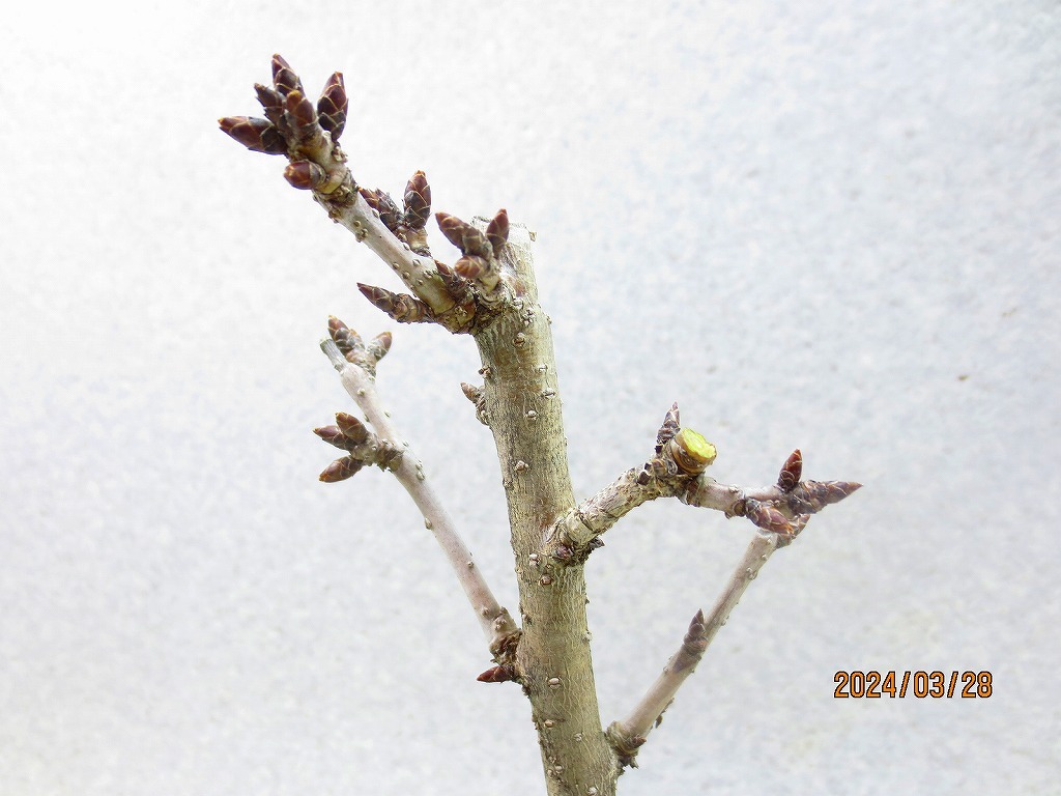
- width across the forked branch located at (405, 475) (centimeters): 1.4
- distance from camera to the pointed bud located at (397, 305) (centimeters): 13.8
- the forked branch located at (405, 475) max extent (centimeters): 5.5
- the forked branch located at (405, 475) distance to camera (centimeters): 17.4
